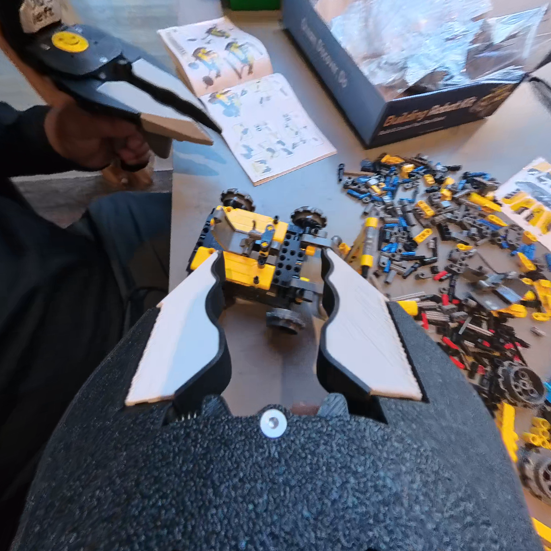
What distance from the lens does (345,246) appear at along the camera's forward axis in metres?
0.235

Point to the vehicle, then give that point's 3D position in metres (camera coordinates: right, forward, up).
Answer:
(247, 268), at (-0.025, 0.208, 0.006)

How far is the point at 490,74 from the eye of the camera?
0.897ft

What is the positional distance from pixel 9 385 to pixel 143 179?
1105 mm

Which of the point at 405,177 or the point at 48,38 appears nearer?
the point at 48,38

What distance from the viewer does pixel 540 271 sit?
0.842 feet

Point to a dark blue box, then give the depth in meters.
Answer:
(372, 98), 0.278 meters

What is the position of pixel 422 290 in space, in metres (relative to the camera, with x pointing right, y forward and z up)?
(0.158, 0.249, -0.016)

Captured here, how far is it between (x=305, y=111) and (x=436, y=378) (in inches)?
15.33

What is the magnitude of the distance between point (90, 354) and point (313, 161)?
0.341 m

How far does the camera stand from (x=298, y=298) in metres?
0.206

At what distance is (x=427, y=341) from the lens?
0.251ft

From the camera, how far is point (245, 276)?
0.673 ft

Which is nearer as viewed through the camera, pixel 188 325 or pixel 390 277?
pixel 188 325

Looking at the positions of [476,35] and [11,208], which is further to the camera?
[476,35]

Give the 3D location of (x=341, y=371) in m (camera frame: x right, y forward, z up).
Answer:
(0.019, 0.067, -0.028)

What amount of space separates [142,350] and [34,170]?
0.384 metres

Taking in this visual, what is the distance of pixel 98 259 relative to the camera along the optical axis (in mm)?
293

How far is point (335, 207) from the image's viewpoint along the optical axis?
28.4 centimetres
